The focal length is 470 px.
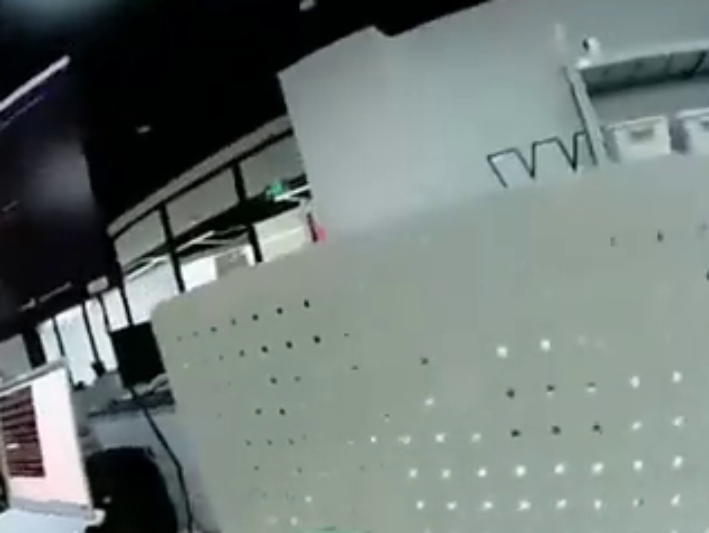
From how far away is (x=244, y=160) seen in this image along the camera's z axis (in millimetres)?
4152

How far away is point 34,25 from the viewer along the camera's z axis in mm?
1764

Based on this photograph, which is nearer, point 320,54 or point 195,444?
point 195,444

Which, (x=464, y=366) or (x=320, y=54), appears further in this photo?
(x=320, y=54)

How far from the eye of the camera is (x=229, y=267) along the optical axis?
439.2 cm

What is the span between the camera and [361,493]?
0.33m

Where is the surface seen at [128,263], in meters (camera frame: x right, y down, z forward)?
(-2.569, -0.141, 5.033)

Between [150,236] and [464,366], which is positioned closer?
[464,366]

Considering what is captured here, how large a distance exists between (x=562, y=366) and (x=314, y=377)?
0.18 meters

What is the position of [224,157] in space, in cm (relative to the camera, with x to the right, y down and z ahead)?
(-116.8, -104.8, 422.8)

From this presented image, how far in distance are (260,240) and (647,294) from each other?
13.350 feet

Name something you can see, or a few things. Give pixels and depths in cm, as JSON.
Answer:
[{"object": "pegboard", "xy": [636, 413], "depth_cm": 22.5}, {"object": "laptop", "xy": [43, 484], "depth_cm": 60.8}]

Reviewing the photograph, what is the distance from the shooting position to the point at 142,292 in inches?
195.89

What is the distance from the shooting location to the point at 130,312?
5.08m

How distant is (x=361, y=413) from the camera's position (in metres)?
0.32

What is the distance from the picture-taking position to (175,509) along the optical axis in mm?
2304

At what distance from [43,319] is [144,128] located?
322.8cm

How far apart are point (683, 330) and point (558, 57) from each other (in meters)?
2.71
